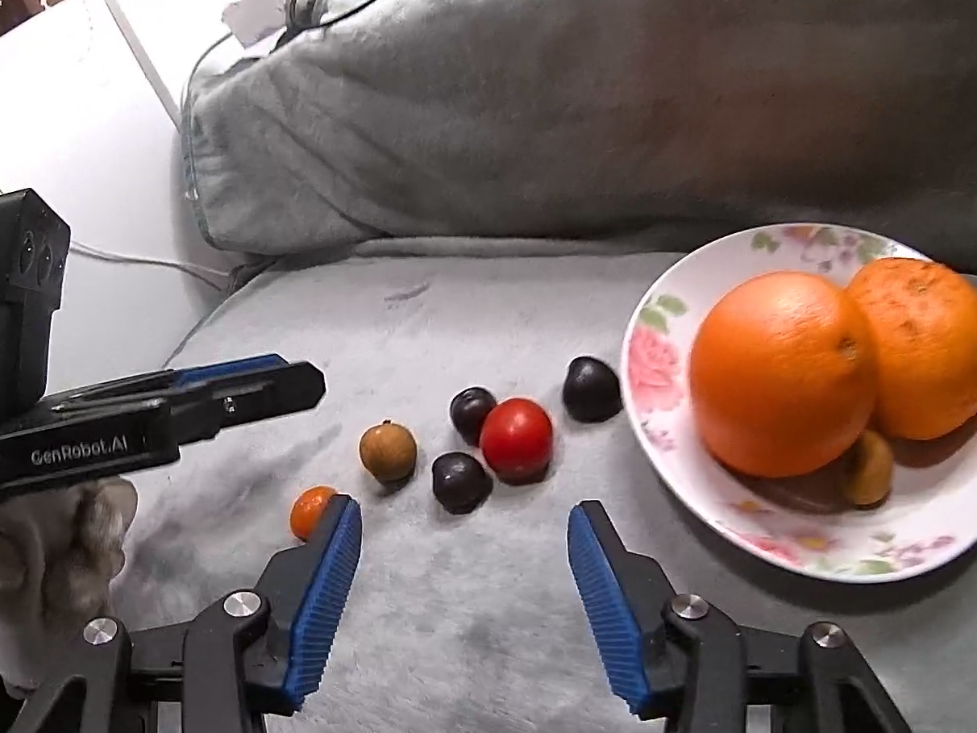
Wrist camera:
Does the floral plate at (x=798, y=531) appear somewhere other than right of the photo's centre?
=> no
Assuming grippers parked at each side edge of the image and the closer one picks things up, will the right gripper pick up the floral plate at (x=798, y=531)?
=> yes
